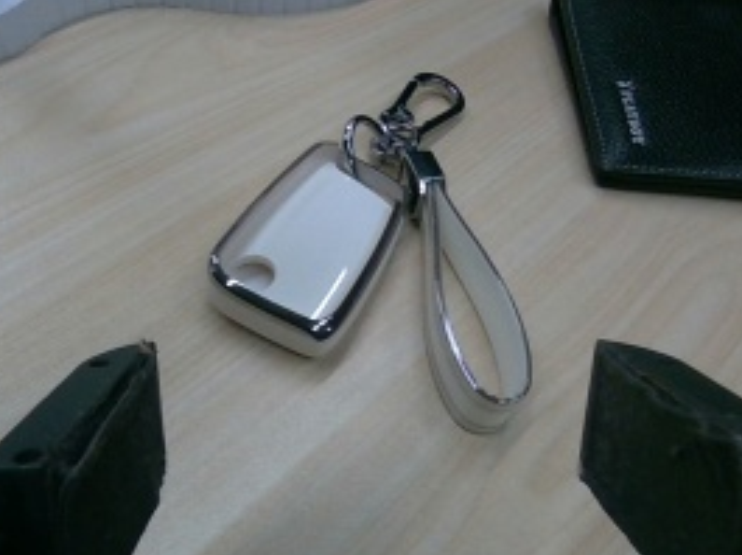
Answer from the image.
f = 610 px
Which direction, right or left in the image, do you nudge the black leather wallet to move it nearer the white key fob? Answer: Left.
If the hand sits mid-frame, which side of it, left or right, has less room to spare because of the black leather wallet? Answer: Right.
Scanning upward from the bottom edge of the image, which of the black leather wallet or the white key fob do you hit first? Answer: The white key fob.
